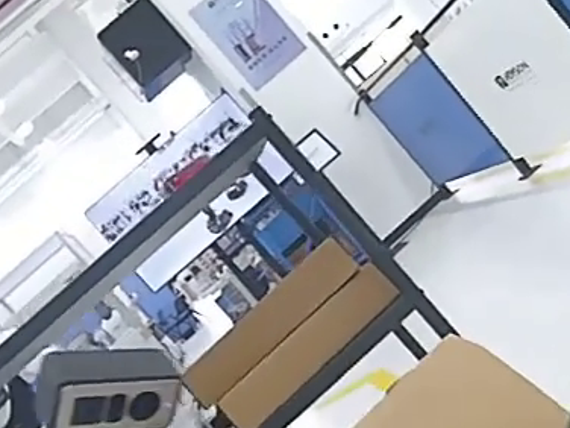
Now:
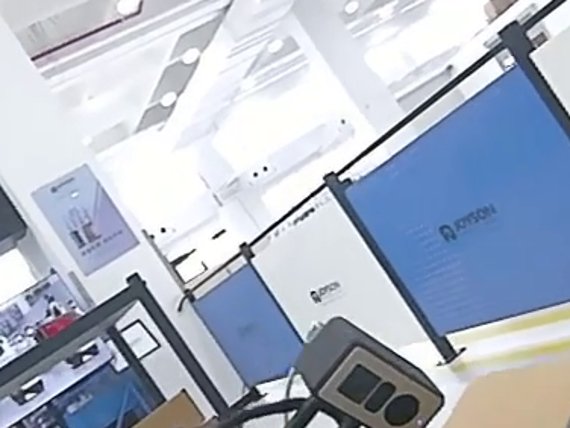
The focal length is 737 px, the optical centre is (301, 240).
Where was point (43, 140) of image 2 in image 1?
out of view
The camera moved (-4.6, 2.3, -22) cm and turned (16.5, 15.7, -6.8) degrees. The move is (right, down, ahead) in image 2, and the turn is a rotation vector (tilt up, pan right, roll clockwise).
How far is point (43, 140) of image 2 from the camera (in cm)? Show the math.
Same point in image 1: out of view, so can't triangulate
Depth by eye ≈ 386.9 cm
